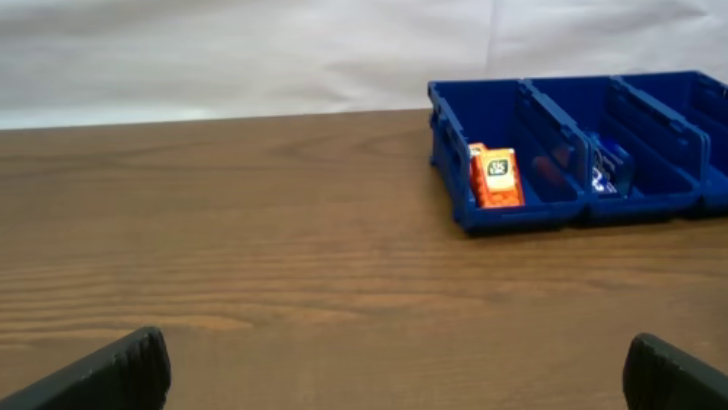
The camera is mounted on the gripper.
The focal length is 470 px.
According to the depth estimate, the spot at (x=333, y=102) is 60.5 centimeters from the camera.
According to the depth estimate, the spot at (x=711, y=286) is 33.6 centimeters from the camera.
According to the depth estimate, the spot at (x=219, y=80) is 58.0 centimeters from the camera.
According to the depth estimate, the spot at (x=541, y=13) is 55.8 centimeters from the camera.
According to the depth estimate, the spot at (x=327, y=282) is 35.7 centimeters from the camera.
